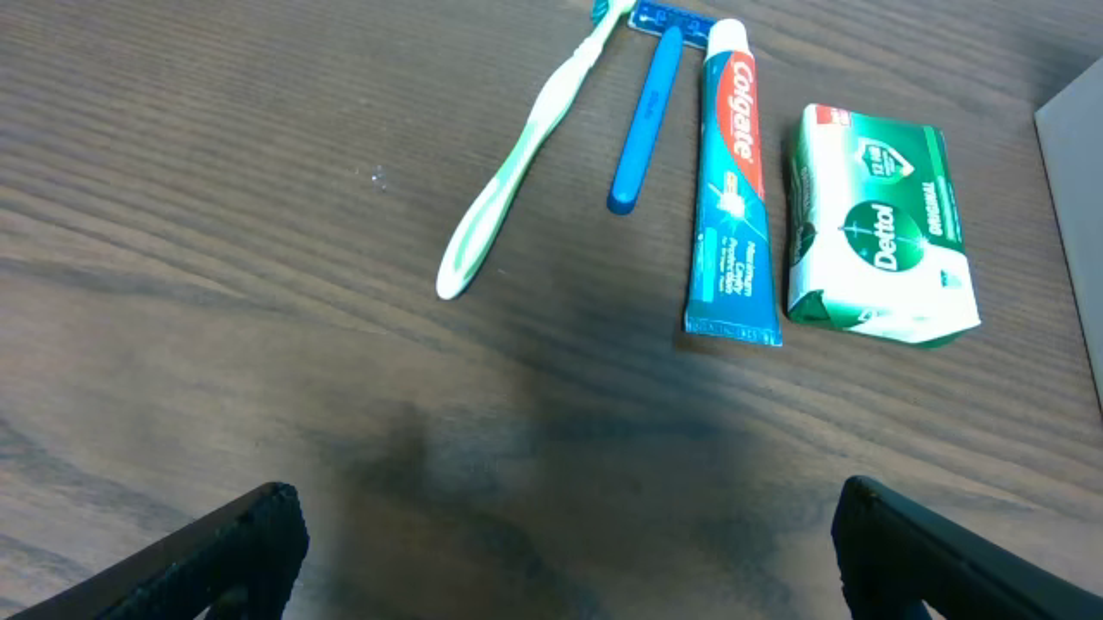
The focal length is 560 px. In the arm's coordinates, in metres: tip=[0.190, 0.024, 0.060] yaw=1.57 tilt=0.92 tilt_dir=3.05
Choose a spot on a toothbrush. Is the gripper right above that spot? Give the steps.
Toothbrush: pixel (476, 231)
Going straight down, the gripper lands at: (522, 541)
Error right in the picture ~ -0.019 m
Error up in the picture ~ 0.097 m
Picture right, in the arm's axes = (cos(yaw), sin(yaw)) = (cos(1.57), sin(1.57)) = (0.001, 1.000)
Picture up, in the arm's axes = (-sin(yaw), cos(yaw)) = (-1.000, 0.001)
Move = error right * picture right + error up * picture up = -0.019 * (0.001, 1.000) + 0.097 * (-1.000, 0.001) = (-0.097, -0.019) m
Target = tip + move = (0.190, 0.024) + (-0.097, -0.019) = (0.093, 0.005) m
Length of the move = sqrt((-0.097)**2 + (-0.019)**2) = 0.099 m
Lined up (within 0.02 m)? 0.099 >= 0.02, so no
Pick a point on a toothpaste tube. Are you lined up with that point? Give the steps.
Toothpaste tube: pixel (729, 309)
Going straight down, the gripper lands at: (522, 541)
Error right in the picture ~ 0.067 m
Error up in the picture ~ 0.073 m
Picture right, in the arm's axes = (cos(yaw), sin(yaw)) = (cos(1.57), sin(1.57)) = (0.001, 1.000)
Picture up, in the arm's axes = (-sin(yaw), cos(yaw)) = (-1.000, 0.001)
Move = error right * picture right + error up * picture up = 0.067 * (0.001, 1.000) + 0.073 * (-1.000, 0.001) = (-0.073, 0.067) m
Target = tip + move = (0.190, 0.024) + (-0.073, 0.067) = (0.117, 0.091) m
Length of the move = sqrt((-0.073)**2 + 0.067**2) = 0.099 m
Lined up (within 0.02 m)? 0.099 >= 0.02, so no
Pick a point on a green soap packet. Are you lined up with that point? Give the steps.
Green soap packet: pixel (879, 266)
Going straight down, the gripper lands at: (522, 541)
Error right in the picture ~ 0.113 m
Error up in the picture ~ 0.083 m
Picture right, in the arm's axes = (cos(yaw), sin(yaw)) = (cos(1.57), sin(1.57)) = (0.001, 1.000)
Picture up, in the arm's axes = (-sin(yaw), cos(yaw)) = (-1.000, 0.001)
Move = error right * picture right + error up * picture up = 0.113 * (0.001, 1.000) + 0.083 * (-1.000, 0.001) = (-0.083, 0.113) m
Target = tip + move = (0.190, 0.024) + (-0.083, 0.113) = (0.107, 0.137) m
Length of the move = sqrt((-0.083)**2 + 0.113**2) = 0.140 m
Lined up (within 0.02 m)? 0.140 >= 0.02, so no
